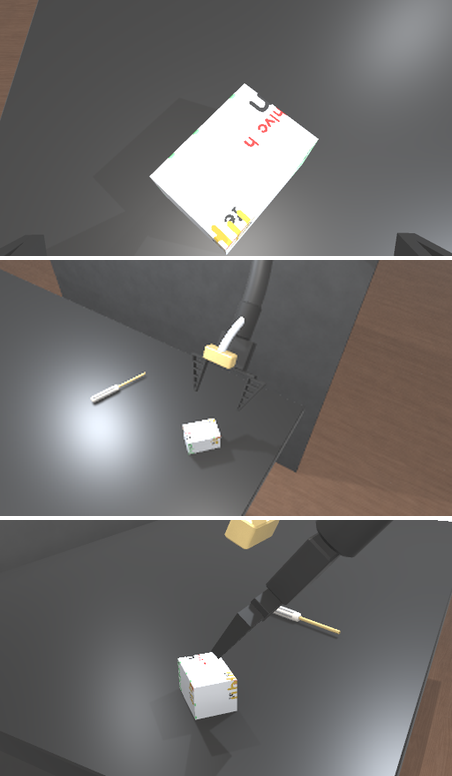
**Question:** Along the viewing direction, how far away is the box at (233, 166), in cm?
**Answer:** 15.6 centimeters.

**Question:** closest to cam between the surface at (24, 34) and the surface at (209, 207)?
**Answer:** The surface at (209, 207).

**Question:** Tell me: the surface at (204, 201) or the surface at (11, 131), which is nearer the camera?
**Answer:** The surface at (204, 201).

**Question:** Let me know whether the surface at (103, 118) is farther from the camera than 14 centimeters. Answer yes or no.
**Answer:** Yes.

